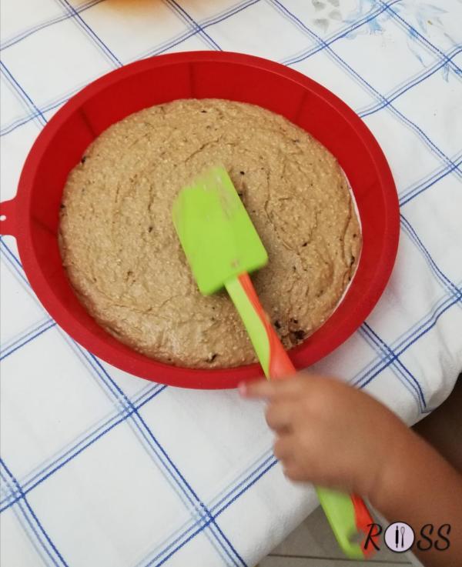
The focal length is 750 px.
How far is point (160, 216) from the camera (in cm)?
54.3
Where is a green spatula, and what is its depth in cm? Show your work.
Location: (228, 268)
Edges: (194, 182), (360, 558)
Size in pixels = sqrt((360 - 194)^2 + (558 - 182)^2) = 411 px
Real size: about 27.0 cm
Depth = focal length * real size / size in pixels = 750 * 27.0 / 411 = 49.3 cm
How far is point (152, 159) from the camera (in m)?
0.560
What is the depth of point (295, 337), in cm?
52.3
